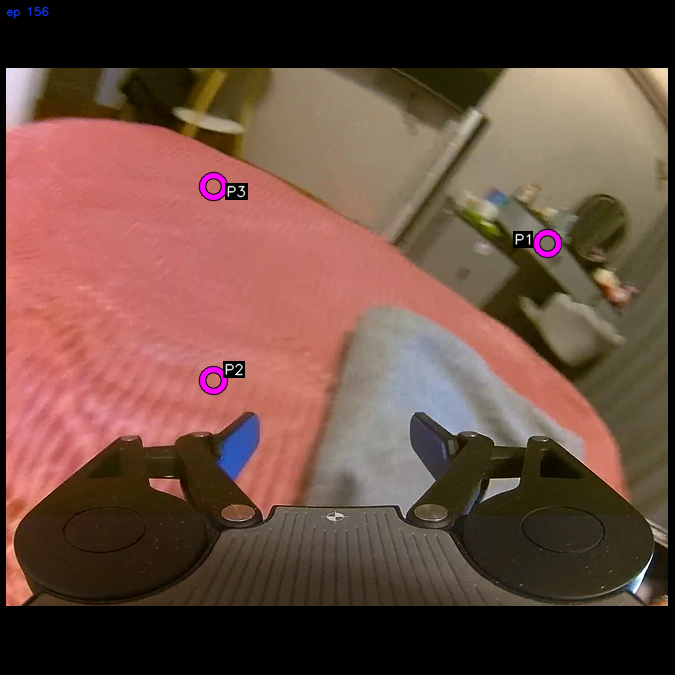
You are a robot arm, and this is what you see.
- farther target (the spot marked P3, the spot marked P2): the spot marked P3
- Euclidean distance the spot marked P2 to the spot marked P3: 1.0 feet
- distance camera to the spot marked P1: 4.2 feet
